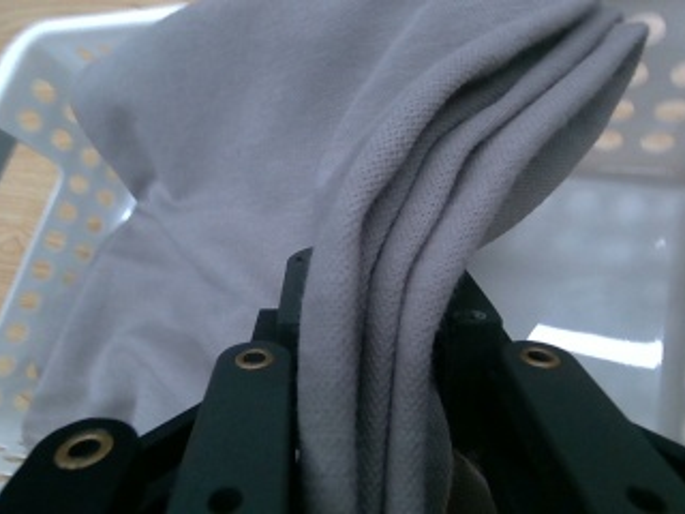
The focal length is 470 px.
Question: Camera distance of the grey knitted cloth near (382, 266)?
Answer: 7.7 cm

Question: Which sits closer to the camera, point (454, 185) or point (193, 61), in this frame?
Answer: point (454, 185)

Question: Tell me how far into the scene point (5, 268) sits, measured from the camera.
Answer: 25.6 cm

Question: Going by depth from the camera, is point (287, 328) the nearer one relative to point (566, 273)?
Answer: yes

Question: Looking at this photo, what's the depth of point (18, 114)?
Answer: 18.5 cm

